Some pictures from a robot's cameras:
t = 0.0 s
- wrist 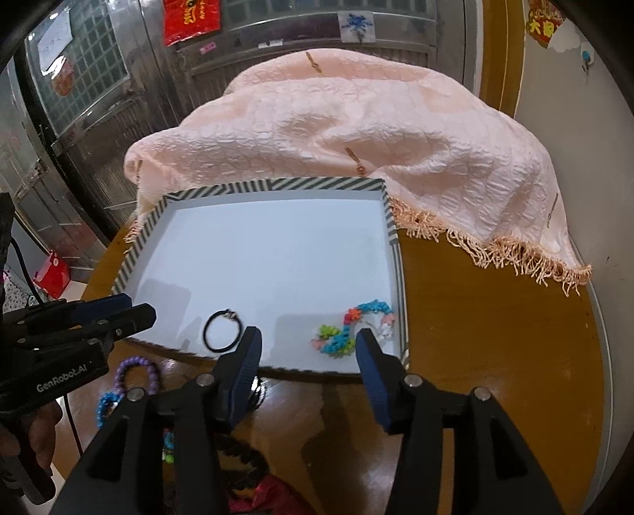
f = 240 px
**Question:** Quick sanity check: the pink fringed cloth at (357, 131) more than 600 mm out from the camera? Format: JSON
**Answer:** {"value": false}

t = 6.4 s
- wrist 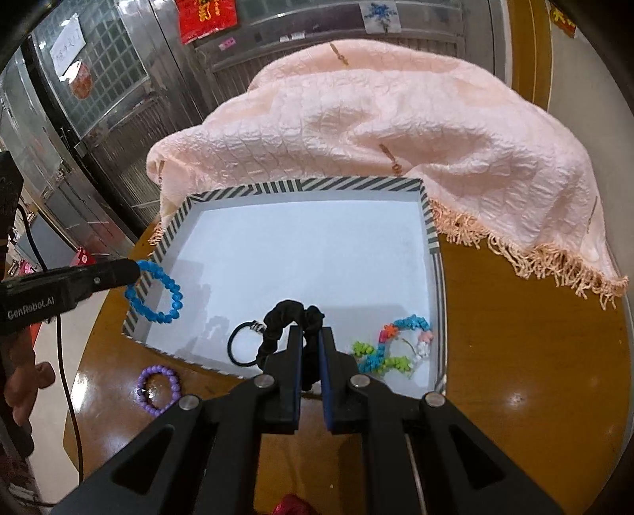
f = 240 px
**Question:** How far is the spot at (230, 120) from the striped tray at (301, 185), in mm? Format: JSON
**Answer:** {"value_mm": 152}

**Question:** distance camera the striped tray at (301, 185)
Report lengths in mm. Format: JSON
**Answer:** {"value_mm": 287}

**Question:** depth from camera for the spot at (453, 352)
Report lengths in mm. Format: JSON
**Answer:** {"value_mm": 176}

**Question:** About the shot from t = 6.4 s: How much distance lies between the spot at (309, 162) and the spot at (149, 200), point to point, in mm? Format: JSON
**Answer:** {"value_mm": 1056}

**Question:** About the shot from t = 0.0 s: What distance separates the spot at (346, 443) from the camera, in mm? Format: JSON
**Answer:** {"value_mm": 161}

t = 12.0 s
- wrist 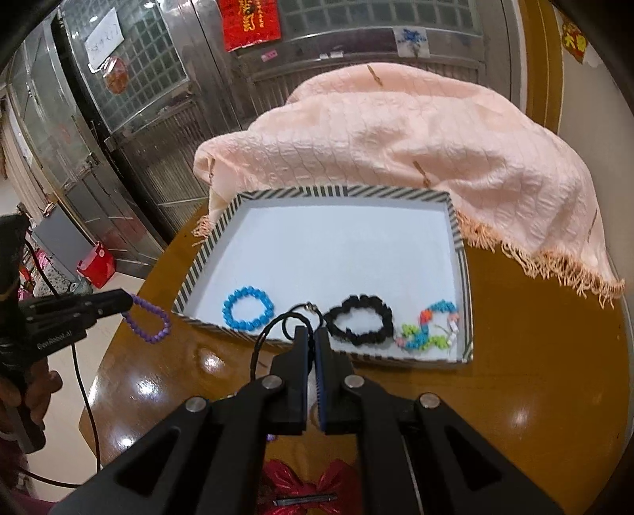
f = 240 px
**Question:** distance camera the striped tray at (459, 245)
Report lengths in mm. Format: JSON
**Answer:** {"value_mm": 233}

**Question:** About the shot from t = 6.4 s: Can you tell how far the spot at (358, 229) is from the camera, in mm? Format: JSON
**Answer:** {"value_mm": 266}

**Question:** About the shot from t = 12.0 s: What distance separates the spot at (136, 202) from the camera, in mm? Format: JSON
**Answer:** {"value_mm": 1074}

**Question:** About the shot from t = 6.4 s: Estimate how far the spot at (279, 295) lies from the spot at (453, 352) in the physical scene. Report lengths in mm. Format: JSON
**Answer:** {"value_mm": 176}

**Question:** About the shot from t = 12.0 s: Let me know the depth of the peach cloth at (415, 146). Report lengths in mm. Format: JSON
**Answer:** {"value_mm": 293}

